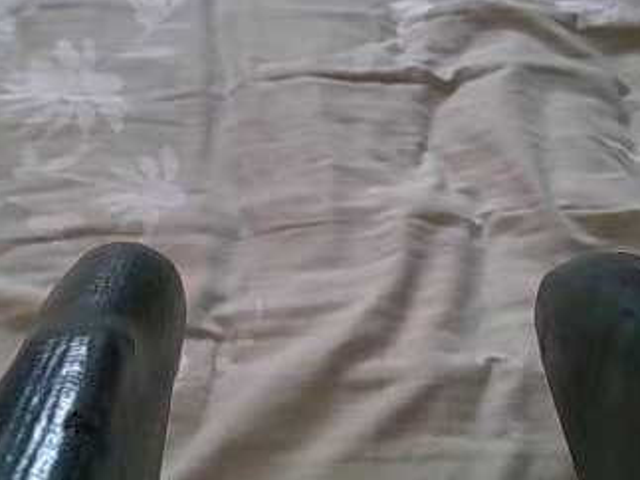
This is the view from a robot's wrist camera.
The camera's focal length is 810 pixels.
Seen from the camera, the point at 462,445 lies at a depth of 38 cm.
Measured from the camera, the point at 539,219 is 48 cm away.
The depth of the point at 193,64 is 54 cm.
